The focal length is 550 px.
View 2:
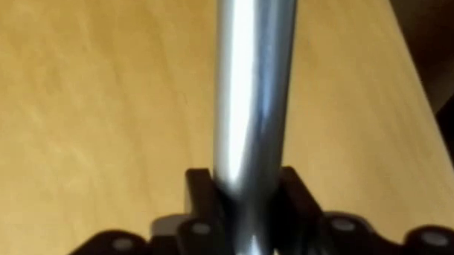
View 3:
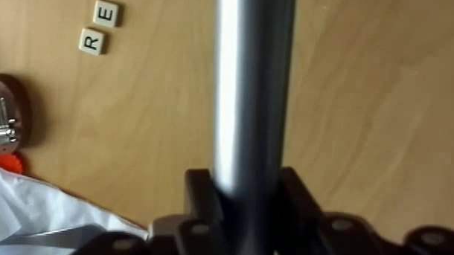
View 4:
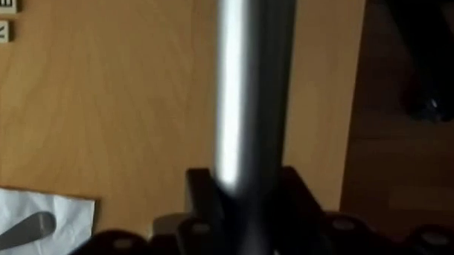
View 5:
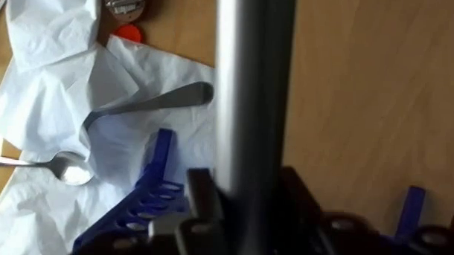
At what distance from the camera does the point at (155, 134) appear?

Somewhere near 61 cm.

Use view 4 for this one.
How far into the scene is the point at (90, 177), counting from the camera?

49 cm from the camera.

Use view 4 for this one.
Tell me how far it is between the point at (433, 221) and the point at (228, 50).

Close to 136 cm.

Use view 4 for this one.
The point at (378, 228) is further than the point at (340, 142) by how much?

It's 87 cm farther away.

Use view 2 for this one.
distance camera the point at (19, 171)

The camera is 24 cm from the point at (19, 171).

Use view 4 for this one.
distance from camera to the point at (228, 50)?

Somewhere near 14 cm.

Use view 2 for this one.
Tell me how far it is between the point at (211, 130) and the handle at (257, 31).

12 cm or so.

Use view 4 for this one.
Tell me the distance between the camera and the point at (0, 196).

48 cm from the camera.

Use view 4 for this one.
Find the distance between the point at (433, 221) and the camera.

Somewhere near 139 cm.

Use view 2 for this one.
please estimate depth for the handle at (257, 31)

The handle at (257, 31) sits about 13 cm away.

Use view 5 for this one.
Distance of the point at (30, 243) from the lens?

Looks like 59 cm.

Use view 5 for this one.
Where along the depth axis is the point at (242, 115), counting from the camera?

The camera is 14 cm from the point at (242, 115).

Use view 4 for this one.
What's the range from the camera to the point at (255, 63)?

14 cm.

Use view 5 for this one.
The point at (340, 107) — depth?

The camera is 58 cm from the point at (340, 107).

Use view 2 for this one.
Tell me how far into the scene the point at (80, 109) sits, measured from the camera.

It's about 25 cm away.

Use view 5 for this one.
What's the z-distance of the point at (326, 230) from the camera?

13 cm.

